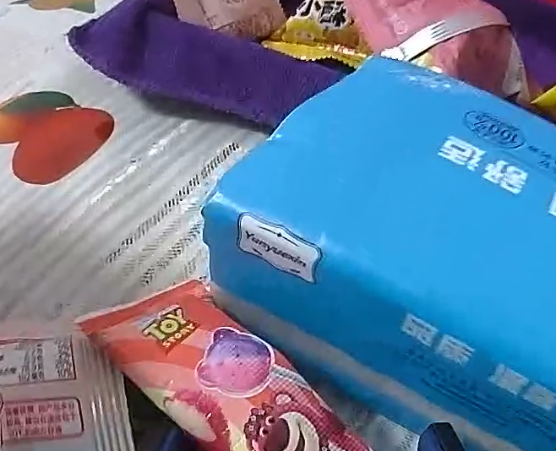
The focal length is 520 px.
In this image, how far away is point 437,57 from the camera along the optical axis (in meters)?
0.195

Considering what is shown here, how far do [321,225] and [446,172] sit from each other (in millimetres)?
32

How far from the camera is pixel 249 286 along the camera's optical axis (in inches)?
4.74

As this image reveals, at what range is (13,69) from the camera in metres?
0.259

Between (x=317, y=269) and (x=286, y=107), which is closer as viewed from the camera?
(x=317, y=269)

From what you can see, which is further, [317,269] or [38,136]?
[38,136]

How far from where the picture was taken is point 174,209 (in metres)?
0.184

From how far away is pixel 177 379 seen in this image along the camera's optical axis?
110 mm

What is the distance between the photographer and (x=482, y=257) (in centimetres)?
9.8

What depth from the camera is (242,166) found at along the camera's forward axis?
0.115 m

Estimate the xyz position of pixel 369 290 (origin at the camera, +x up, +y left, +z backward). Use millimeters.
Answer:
(-12, -17, -98)

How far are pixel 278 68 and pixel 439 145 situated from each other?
0.309 feet

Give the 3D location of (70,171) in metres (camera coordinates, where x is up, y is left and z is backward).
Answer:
(0.024, 0.083, -0.198)

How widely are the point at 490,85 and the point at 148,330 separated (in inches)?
7.09

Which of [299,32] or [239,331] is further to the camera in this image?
[299,32]

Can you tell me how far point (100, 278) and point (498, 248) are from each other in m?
0.120

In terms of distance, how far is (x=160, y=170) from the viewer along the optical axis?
0.650ft

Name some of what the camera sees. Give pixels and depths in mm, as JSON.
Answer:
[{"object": "pale pink-and-white packet", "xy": [46, 410], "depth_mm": 105}, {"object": "purple towel", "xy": [156, 47], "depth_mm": 209}, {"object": "pink Lotso snack packet", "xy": [283, 444], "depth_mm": 103}, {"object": "blue tissue pack", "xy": [503, 301], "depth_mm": 92}]
